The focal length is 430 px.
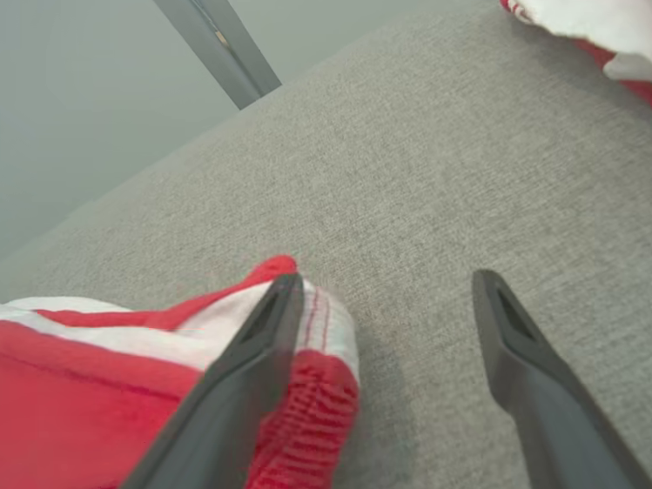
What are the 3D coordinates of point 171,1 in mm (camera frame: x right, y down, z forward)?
(-193, -306, 559)

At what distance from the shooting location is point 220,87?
631mm

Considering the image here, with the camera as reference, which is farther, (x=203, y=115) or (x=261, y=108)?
(x=203, y=115)

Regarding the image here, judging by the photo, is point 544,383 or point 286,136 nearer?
point 544,383

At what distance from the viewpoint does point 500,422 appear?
104mm

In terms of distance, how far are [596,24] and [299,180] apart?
13.8 cm

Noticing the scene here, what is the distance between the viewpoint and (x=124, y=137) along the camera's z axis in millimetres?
655

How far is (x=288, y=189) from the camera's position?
0.21 meters

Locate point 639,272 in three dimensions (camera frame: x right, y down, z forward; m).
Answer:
(0.085, 0.008, 0.108)

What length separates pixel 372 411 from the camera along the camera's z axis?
12.2 cm

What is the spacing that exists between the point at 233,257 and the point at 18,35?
56.1 centimetres

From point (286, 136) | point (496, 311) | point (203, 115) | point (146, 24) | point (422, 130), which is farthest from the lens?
point (203, 115)

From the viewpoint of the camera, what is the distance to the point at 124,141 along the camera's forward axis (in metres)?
0.66

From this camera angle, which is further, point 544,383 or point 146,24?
point 146,24

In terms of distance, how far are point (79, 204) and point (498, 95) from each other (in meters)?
0.70

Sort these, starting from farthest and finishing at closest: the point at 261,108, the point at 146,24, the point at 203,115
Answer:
the point at 203,115 > the point at 146,24 > the point at 261,108

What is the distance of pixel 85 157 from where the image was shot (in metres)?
0.67

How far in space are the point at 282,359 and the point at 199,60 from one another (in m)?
0.61

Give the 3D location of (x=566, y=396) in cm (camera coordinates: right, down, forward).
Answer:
(3.9, 2.5, 6.6)

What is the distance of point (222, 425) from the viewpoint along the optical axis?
7.1 cm

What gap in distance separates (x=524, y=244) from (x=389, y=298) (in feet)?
0.15

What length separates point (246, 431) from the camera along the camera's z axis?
7.7 centimetres

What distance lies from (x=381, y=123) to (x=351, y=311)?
0.356ft
